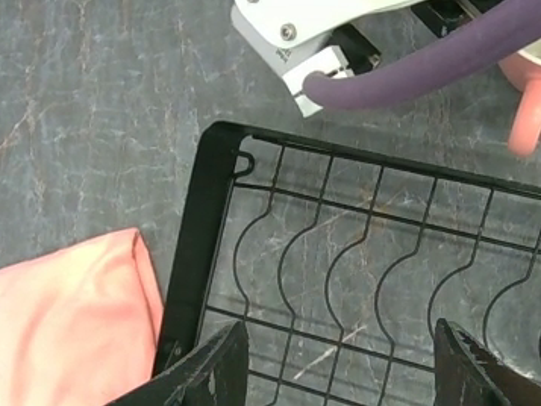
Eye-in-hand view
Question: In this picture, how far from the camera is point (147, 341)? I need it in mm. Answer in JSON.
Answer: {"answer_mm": 456}

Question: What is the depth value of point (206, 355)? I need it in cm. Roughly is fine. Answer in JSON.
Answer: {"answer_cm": 12}

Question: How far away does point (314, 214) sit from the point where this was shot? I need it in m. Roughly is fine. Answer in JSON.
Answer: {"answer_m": 0.42}

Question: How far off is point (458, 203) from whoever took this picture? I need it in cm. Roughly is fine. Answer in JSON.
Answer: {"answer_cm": 38}

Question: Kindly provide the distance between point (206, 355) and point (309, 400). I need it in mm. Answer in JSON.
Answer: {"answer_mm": 309}

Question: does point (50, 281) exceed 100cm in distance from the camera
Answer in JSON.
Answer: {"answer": false}

